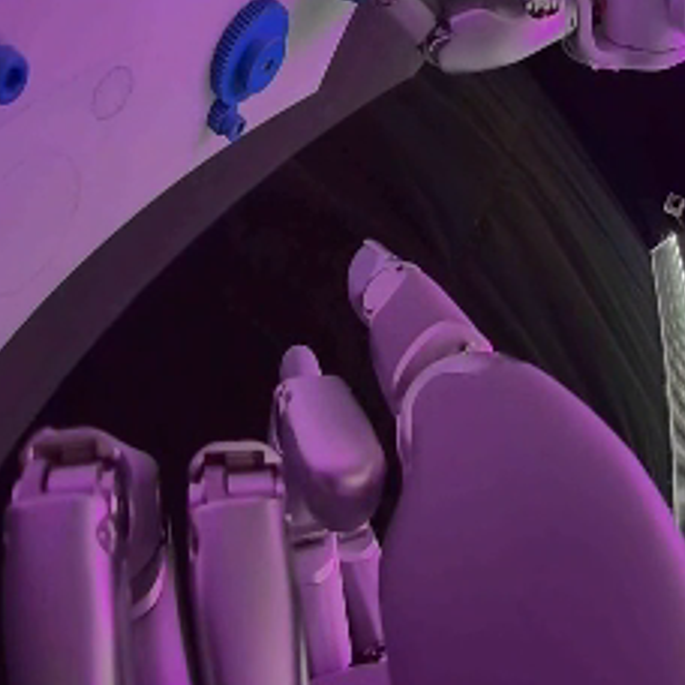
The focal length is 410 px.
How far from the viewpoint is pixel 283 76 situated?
0.320m

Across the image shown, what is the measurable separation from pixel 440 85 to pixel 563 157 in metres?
1.137

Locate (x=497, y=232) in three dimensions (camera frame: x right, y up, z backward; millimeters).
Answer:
(482, 292, -1215)

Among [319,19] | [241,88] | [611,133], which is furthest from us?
[611,133]

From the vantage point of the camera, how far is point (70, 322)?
26.2 cm

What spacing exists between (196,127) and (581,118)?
2.946 m

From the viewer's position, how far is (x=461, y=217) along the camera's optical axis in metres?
1.119

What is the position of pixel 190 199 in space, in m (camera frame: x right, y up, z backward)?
(-0.132, 0.100, -0.337)

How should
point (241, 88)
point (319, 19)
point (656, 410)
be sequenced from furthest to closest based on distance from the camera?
point (656, 410) → point (319, 19) → point (241, 88)

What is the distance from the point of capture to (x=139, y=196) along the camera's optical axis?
248 mm

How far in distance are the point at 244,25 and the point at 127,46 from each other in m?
0.077

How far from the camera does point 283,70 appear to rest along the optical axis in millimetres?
311

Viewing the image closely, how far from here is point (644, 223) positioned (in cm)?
240.5

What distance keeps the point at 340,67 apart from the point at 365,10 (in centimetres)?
6.8

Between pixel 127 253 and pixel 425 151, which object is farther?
pixel 425 151

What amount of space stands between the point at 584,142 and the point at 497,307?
2.120 m

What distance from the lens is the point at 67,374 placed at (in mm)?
289

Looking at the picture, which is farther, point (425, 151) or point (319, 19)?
point (425, 151)

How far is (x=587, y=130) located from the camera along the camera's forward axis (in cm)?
236.6

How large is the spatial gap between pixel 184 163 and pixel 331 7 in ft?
0.512

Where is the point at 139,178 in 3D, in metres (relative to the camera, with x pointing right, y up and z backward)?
(-0.128, 0.084, -0.236)

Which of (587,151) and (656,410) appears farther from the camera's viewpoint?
(587,151)

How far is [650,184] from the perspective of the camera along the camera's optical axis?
90.56 inches
